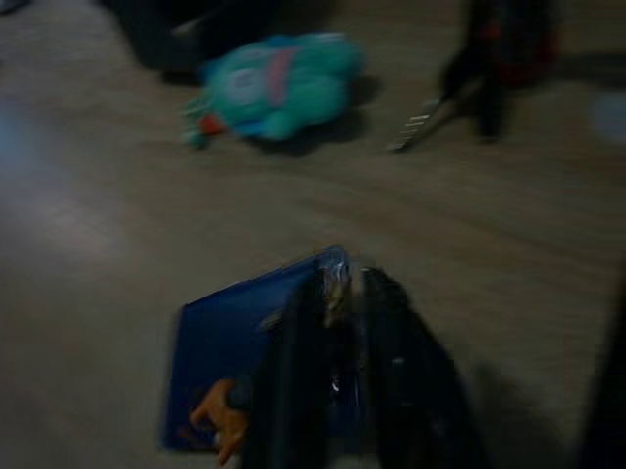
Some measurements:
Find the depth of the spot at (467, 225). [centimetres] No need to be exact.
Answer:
about 18 cm
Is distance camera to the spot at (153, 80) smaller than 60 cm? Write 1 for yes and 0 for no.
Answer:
1
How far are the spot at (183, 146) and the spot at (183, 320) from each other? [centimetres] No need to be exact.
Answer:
about 13 cm
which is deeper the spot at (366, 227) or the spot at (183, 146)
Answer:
the spot at (183, 146)
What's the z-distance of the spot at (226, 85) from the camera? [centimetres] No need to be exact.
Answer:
about 23 cm
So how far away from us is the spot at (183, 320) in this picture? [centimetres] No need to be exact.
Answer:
about 18 cm
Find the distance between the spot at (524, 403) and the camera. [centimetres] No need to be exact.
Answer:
about 14 cm
